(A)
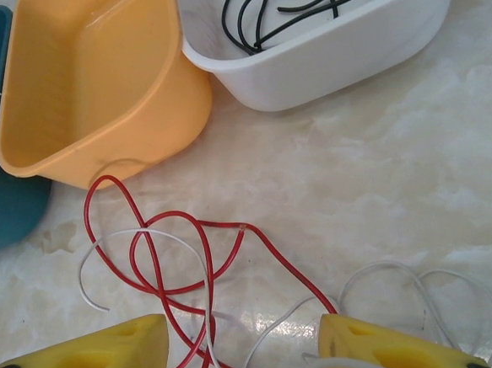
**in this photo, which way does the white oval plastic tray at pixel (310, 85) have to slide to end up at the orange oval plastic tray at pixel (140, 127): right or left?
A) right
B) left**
B

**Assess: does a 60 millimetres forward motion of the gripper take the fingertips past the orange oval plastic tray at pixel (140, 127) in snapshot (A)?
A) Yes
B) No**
B

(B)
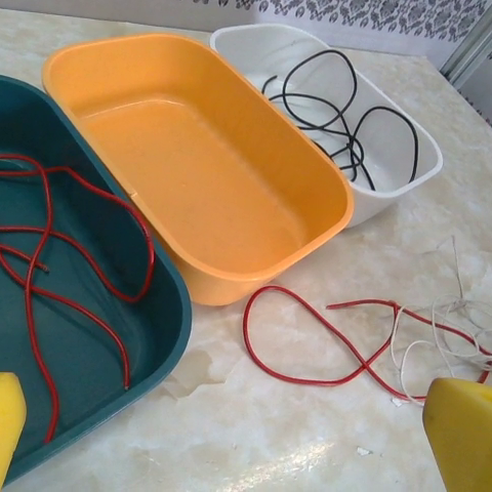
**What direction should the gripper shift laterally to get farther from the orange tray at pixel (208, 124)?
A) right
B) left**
A

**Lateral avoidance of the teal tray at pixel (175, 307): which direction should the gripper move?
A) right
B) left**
A

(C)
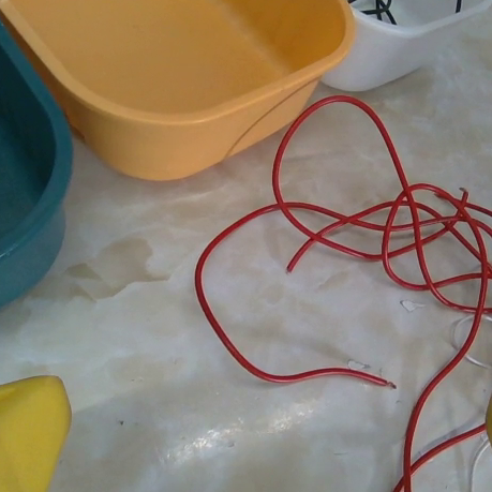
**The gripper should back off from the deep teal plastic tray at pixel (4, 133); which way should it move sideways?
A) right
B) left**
A

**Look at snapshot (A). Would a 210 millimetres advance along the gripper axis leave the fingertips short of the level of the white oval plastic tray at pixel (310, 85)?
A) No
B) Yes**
A

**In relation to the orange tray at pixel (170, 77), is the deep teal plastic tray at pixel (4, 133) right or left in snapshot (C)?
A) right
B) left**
B

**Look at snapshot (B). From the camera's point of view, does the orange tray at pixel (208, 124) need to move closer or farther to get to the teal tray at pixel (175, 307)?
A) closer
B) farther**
A

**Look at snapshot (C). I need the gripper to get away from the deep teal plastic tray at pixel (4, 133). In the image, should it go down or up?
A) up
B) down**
B

